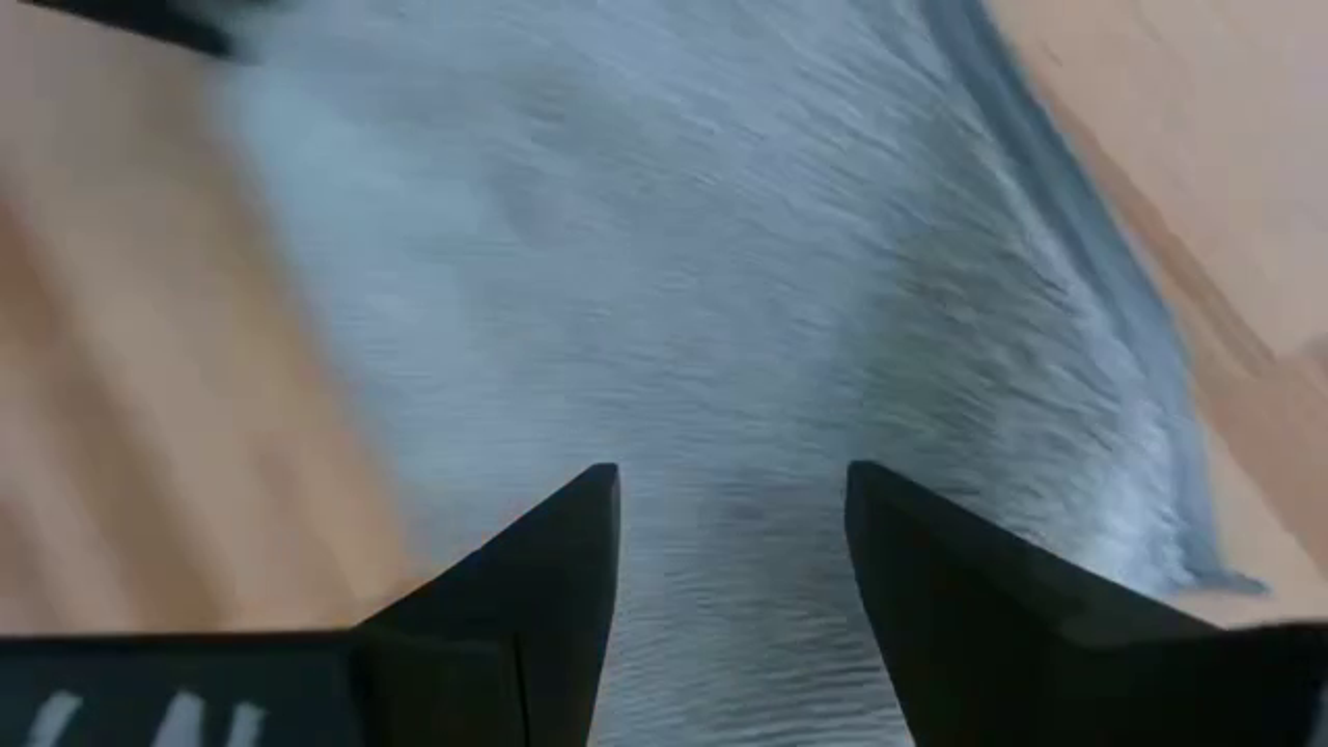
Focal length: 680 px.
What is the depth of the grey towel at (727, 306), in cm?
14.5
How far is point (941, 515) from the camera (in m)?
0.084
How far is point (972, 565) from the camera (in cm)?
7.0
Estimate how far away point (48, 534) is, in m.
0.217
